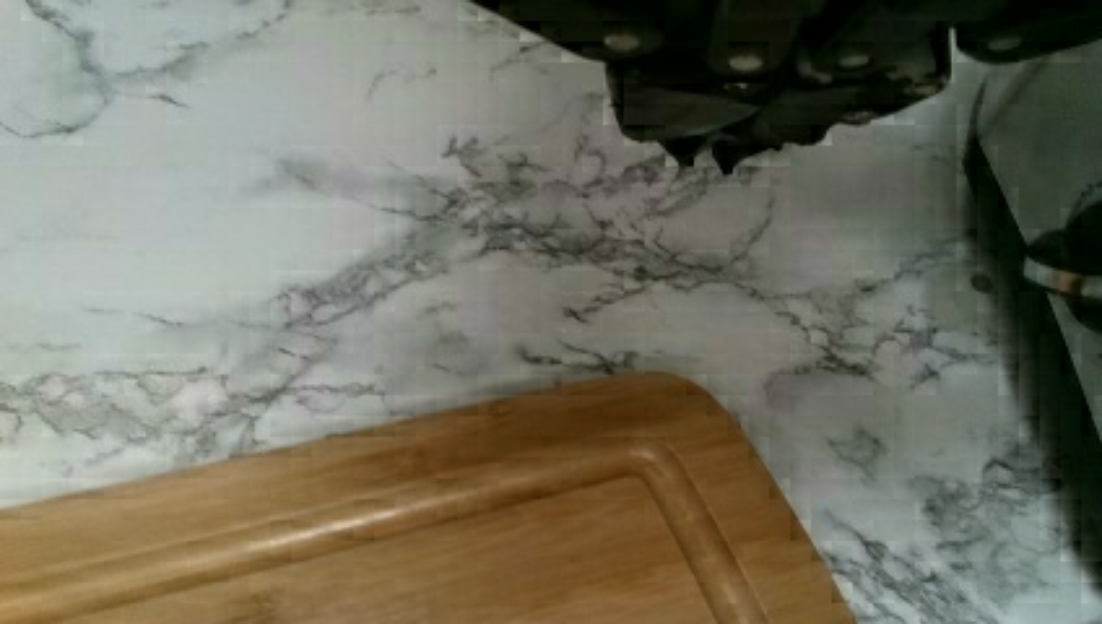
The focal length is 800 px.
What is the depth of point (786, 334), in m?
0.211
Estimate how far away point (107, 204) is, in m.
0.219
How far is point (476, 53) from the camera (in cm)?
25.3
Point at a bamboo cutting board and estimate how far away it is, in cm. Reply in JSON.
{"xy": [575, 503], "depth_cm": 16.8}
